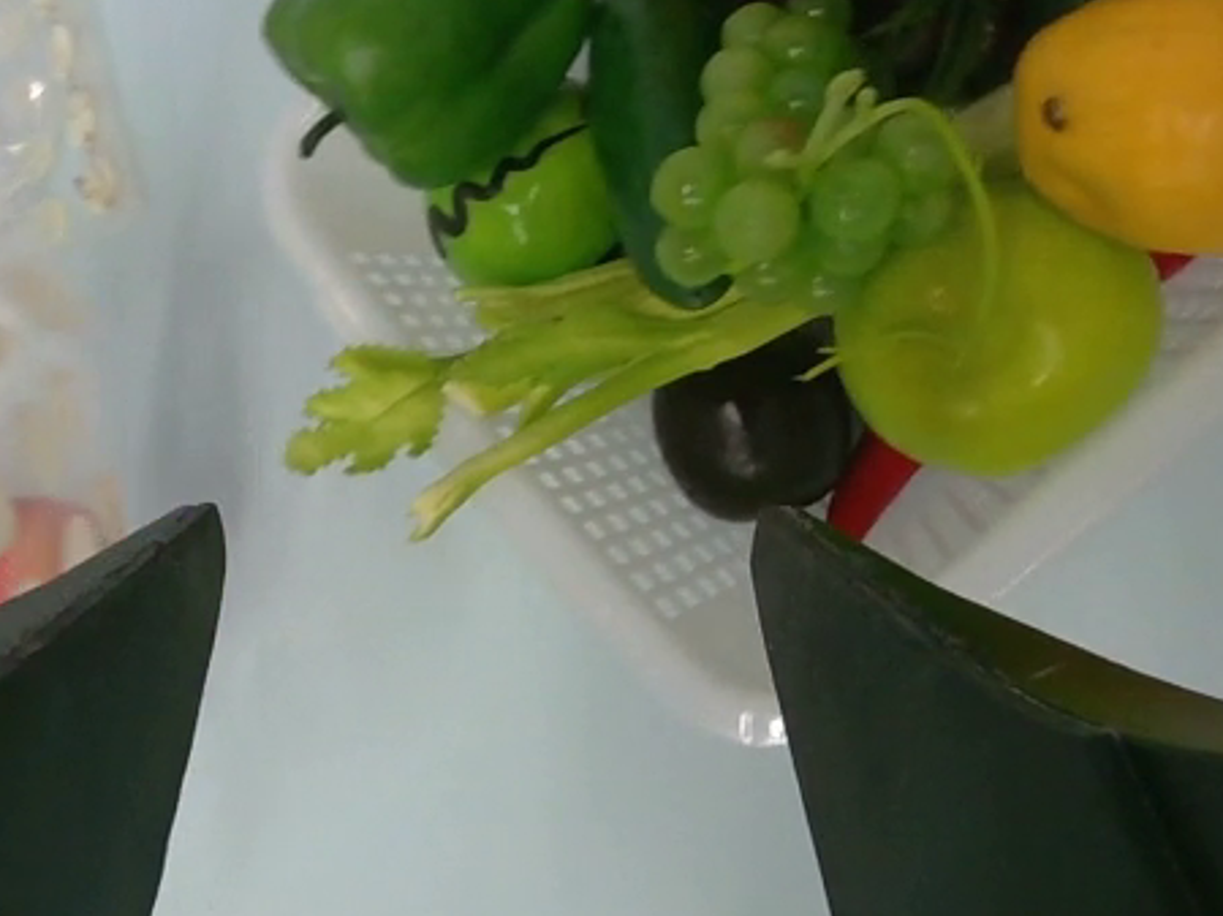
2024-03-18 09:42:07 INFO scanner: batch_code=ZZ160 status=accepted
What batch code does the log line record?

ZZ160

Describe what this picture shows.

Two dark gripper fingers point toward a white perforated basket filled with fruit and vegetables on a pale surface.

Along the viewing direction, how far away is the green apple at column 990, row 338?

Maybe 9.7 inches.

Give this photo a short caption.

Gripper near a produce basket

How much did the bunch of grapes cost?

The photo doesn't show a price, so I can't tell what the grapes cost.

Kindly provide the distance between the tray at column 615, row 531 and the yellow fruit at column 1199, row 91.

My estimate is 7.2 inches.

